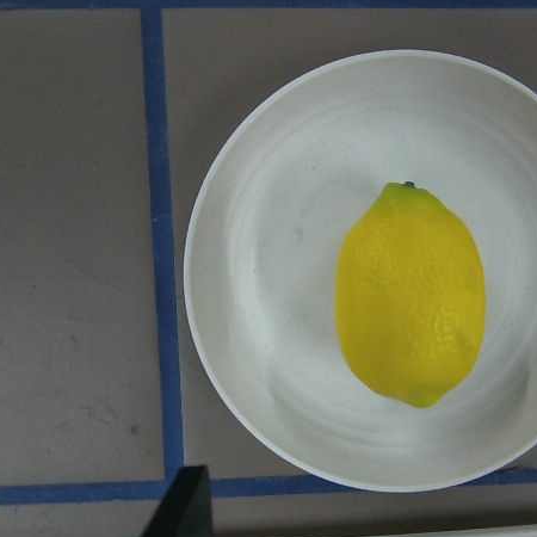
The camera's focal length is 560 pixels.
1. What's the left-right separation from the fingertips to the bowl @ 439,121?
right by 3.7 centimetres
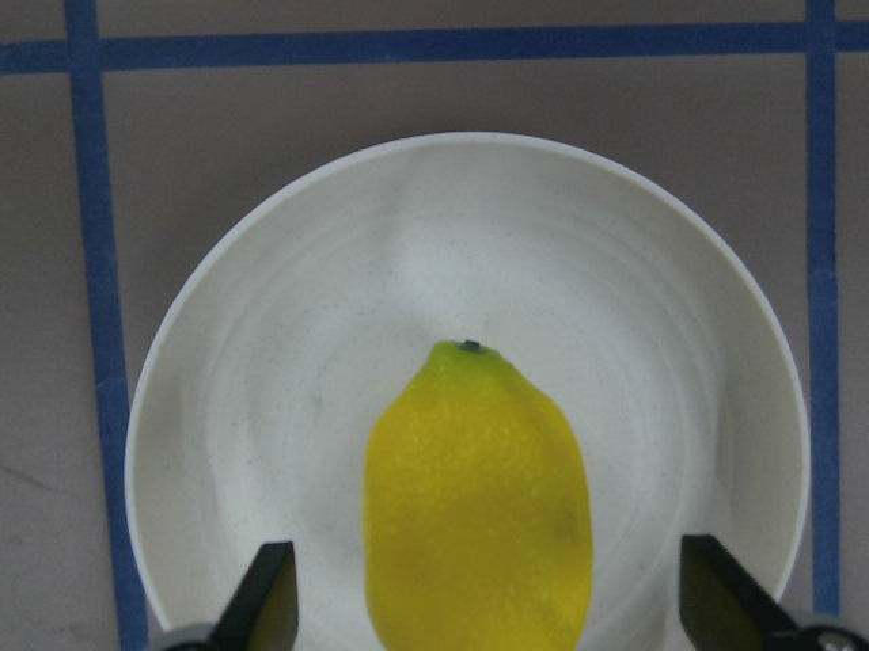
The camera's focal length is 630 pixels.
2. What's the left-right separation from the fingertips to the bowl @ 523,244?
right by 1.5 centimetres
